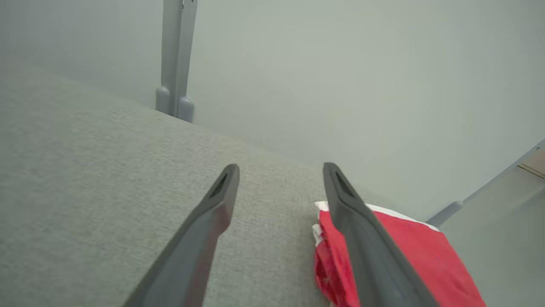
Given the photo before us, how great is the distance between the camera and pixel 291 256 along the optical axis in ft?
0.648

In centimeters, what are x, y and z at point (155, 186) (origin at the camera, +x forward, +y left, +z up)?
(20.2, 11.3, -3.2)

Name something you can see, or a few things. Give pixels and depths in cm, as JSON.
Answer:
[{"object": "bare pale grey-green wall", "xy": [340, 63], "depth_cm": 49.0}]

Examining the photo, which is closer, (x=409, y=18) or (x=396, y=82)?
(x=409, y=18)

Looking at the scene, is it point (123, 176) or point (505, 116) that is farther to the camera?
point (505, 116)

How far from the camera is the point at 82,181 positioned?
0.178 meters

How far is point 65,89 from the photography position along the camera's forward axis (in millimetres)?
270

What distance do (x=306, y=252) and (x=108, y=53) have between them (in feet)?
2.239

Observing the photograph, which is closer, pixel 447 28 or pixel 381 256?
pixel 381 256

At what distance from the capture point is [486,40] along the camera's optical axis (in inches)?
16.87

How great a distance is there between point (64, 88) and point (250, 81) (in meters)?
0.362

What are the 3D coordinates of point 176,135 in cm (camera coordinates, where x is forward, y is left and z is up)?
(27.5, 12.6, 2.3)

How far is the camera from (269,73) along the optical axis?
0.519 metres

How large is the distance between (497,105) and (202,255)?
2.474ft

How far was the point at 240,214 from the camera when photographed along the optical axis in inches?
8.40

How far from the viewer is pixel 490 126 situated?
1.777 ft

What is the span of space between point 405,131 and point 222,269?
59.6 cm

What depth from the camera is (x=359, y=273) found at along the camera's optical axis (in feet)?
0.214
